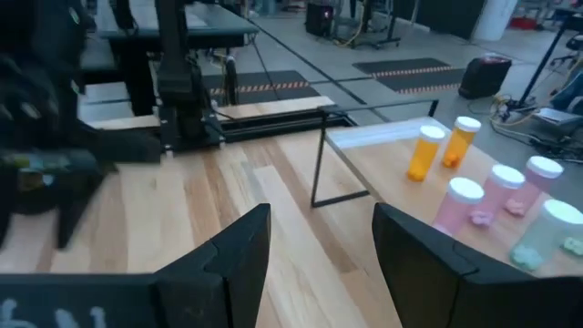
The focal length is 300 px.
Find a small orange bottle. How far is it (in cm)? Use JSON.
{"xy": [468, 126], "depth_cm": 33.6}
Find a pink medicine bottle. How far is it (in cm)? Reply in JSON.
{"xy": [543, 169], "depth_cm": 27.5}
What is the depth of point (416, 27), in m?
5.513
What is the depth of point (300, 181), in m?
0.563
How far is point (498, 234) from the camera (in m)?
0.286
